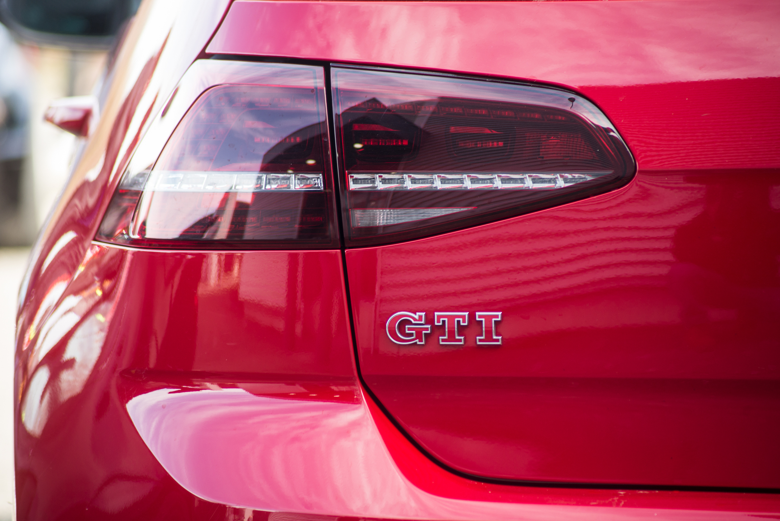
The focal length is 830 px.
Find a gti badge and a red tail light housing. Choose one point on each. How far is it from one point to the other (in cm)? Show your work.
Gti badge: at (449, 322), depth ≈ 77.8 cm
Red tail light housing: at (380, 161), depth ≈ 78.9 cm
Gap across the image ≈ 16.4 cm
Depth gap = 78.9 − 77.8 = 1.1 cm
Total distance = √(gap across the image² + depth gap²) = √(16.4² + 1.1²) = 16.4 cm
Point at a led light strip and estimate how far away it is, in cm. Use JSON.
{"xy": [466, 180], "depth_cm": 78.4}
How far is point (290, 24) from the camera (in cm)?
79.2
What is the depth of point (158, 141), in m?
0.800
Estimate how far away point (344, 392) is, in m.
0.787
